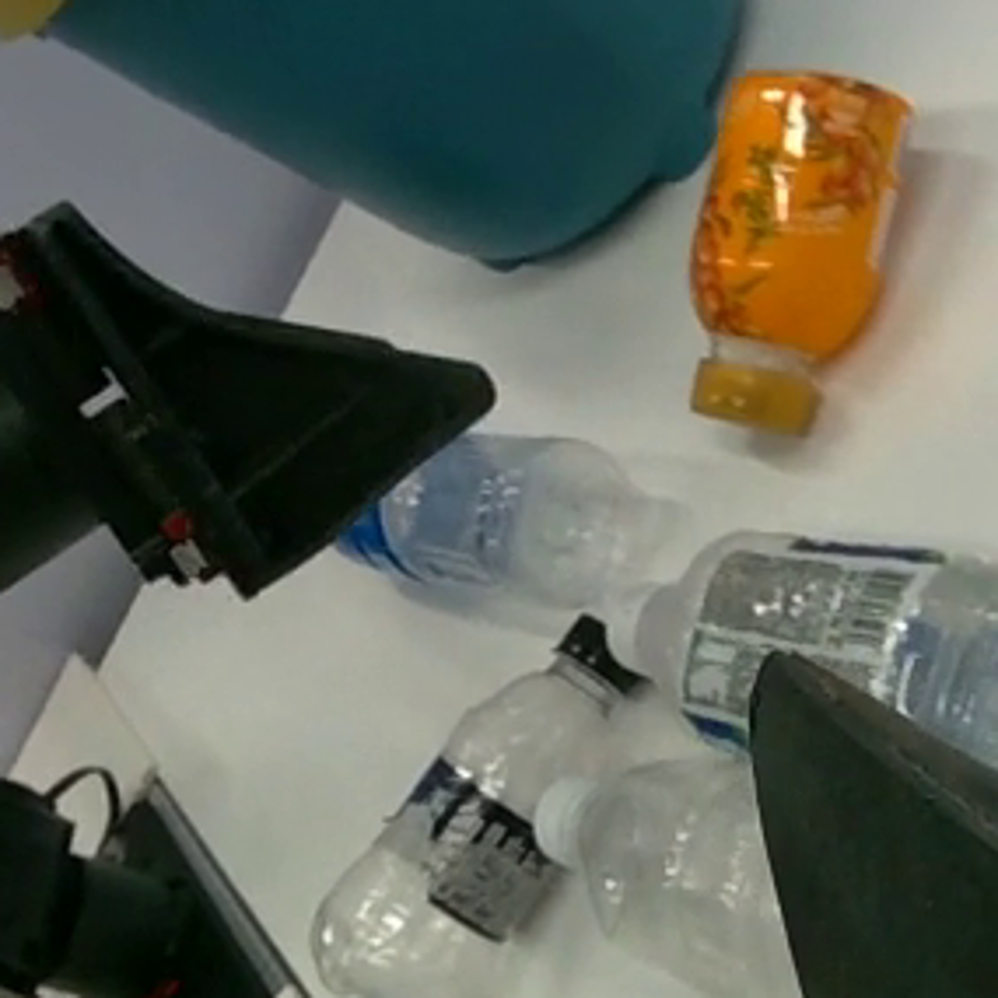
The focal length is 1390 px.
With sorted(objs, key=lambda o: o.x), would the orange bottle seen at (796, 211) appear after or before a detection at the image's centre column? After
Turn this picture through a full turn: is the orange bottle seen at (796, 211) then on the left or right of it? Right
